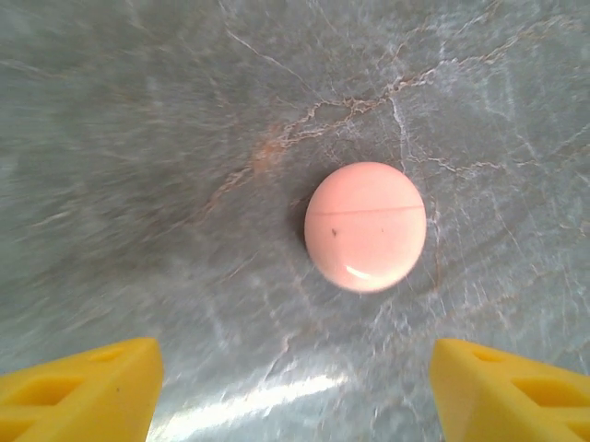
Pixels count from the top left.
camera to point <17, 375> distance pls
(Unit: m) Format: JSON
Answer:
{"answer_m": 0.069}
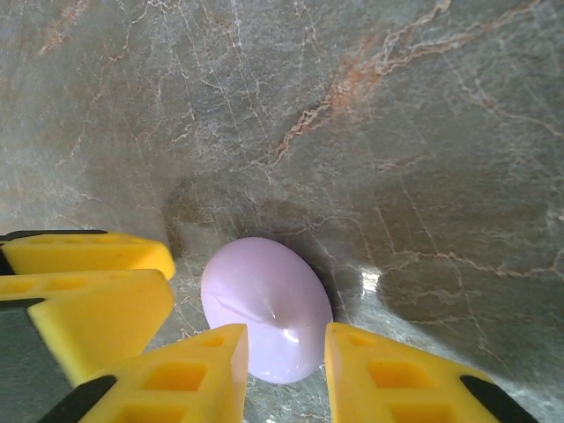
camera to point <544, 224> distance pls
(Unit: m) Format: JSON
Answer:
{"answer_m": 0.069}
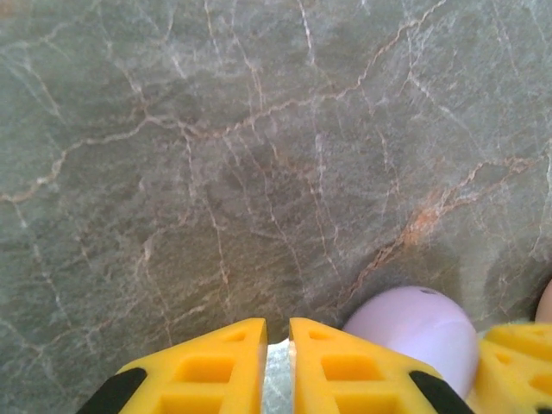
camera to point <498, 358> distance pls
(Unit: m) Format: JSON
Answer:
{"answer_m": 0.102}
